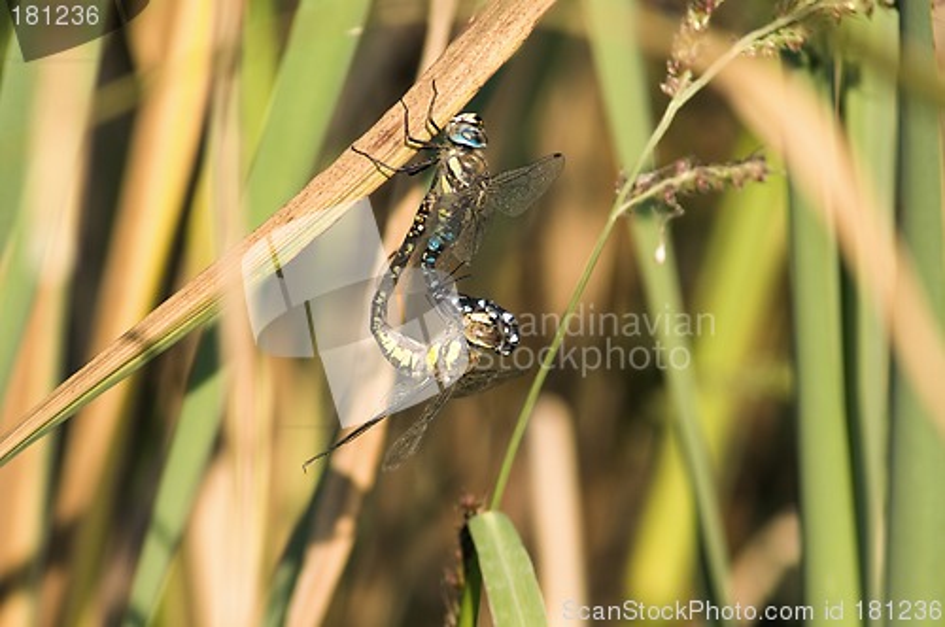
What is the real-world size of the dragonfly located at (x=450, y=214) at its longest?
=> Roughly 6 centimeters
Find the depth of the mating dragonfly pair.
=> Roughly 41 centimeters
